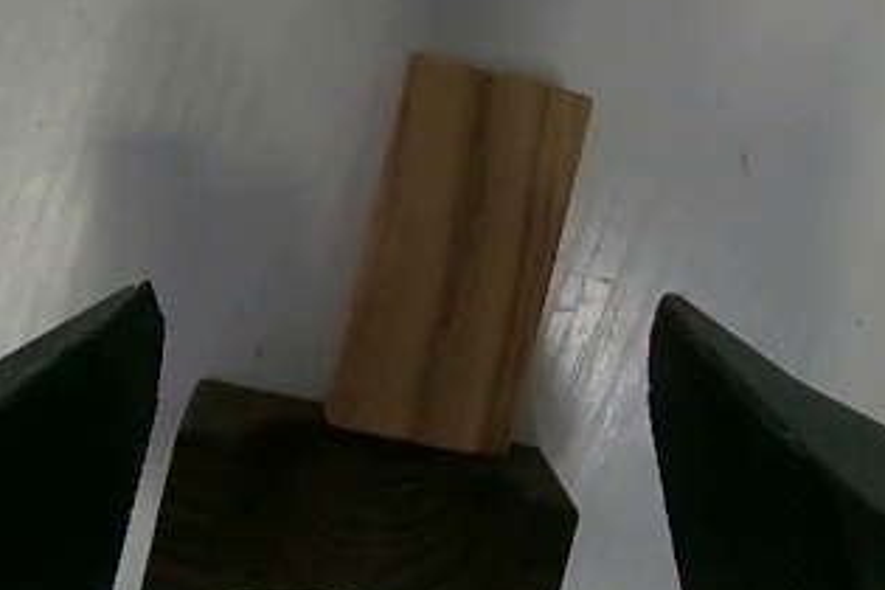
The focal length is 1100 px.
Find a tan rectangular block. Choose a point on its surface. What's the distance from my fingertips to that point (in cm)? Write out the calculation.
Where the fingertips would meet: pixel (398, 315), depth ≈ 14.9 cm
Tan rectangular block: pixel (462, 248), depth ≈ 17.0 cm
Ahead = object depth - fingertip depth = 17.0 - 14.9 = 2.1 cm
Right of the fingertips ≈ 0.9 cm
Down from the fingertips ≈ -0.8 cm
Straight-line distance = √(ahead² + right² + down²) = √(2.1² + 0.9² + (-0.8)²) = 2.4 cm
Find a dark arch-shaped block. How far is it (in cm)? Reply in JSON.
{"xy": [358, 529], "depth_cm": 16.9}
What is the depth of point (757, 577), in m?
0.10
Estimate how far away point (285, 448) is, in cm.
16.8
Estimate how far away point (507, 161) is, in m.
0.17
